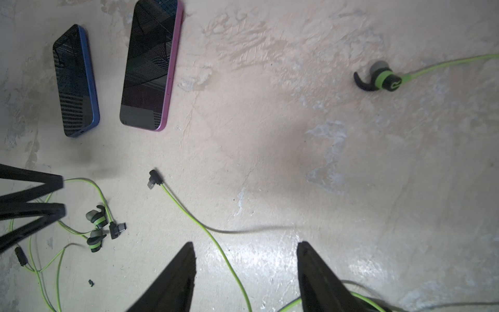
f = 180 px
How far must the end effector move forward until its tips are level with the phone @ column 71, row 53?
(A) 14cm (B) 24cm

B

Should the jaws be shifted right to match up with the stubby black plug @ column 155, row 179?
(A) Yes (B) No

B

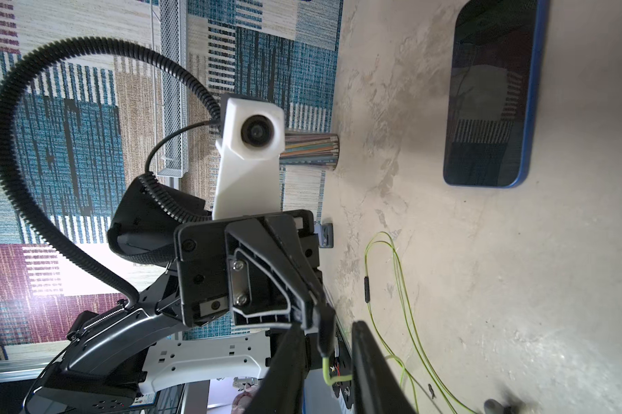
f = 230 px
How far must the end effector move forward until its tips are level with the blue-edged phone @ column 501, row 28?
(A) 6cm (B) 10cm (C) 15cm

C

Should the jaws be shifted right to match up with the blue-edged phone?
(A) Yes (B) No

A

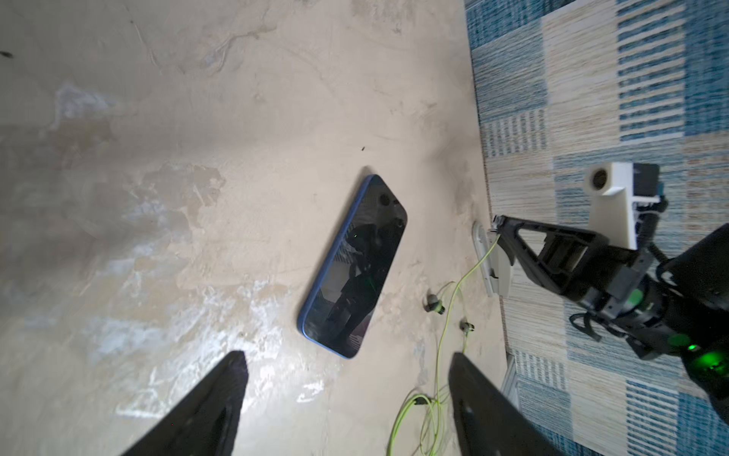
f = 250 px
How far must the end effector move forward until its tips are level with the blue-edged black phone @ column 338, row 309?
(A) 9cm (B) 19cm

A

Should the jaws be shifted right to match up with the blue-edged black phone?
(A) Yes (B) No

B

